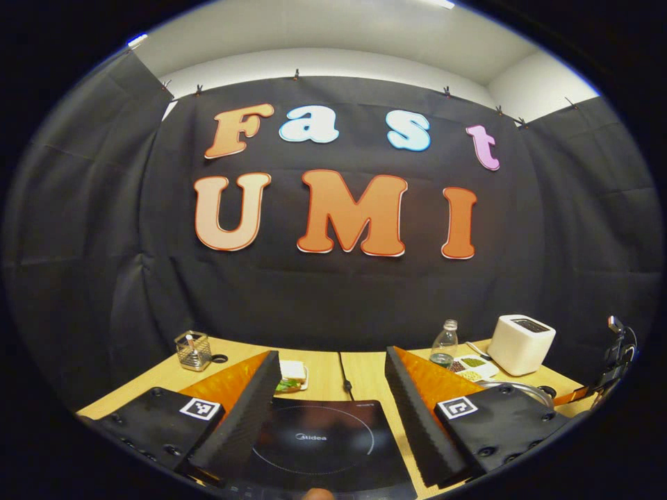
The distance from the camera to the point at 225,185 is 67.8 centimetres.
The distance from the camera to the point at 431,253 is 73.1 centimetres.
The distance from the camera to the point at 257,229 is 69.5 centimetres.
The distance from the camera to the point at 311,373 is 52.9 centimetres.
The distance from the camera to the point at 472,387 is 7.4 centimetres.
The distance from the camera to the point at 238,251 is 70.1 centimetres.
